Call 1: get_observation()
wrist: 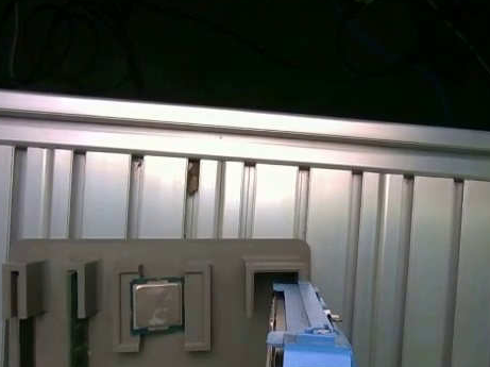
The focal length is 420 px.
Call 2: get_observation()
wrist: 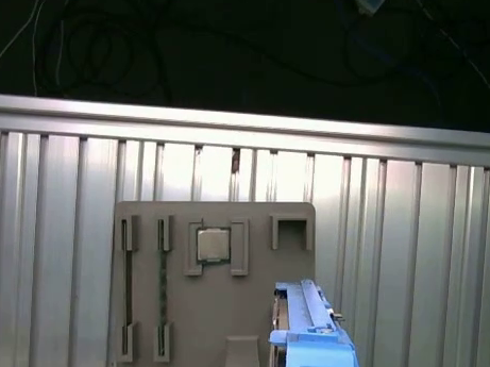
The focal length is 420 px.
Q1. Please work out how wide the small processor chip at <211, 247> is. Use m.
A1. ~0.032 m

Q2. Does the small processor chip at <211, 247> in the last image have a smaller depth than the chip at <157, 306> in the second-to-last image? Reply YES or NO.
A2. NO

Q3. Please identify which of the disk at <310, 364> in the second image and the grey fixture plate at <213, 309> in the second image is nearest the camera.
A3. the disk

